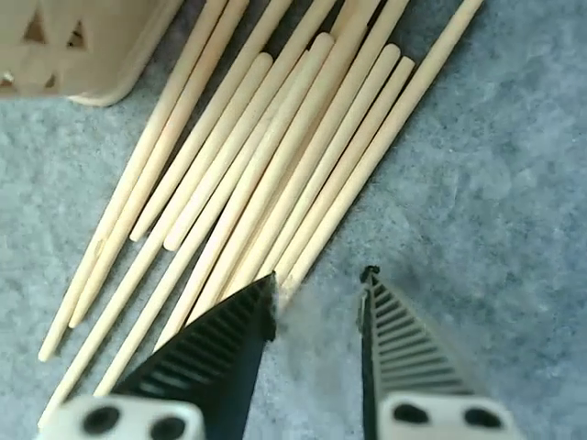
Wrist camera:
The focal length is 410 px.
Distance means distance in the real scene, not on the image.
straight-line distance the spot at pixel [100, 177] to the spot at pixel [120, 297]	4.8 centimeters.
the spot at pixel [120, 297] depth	16.7 centimeters.
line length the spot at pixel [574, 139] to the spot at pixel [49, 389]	23.7 centimeters.
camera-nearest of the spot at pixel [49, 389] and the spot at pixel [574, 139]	The spot at pixel [574, 139].
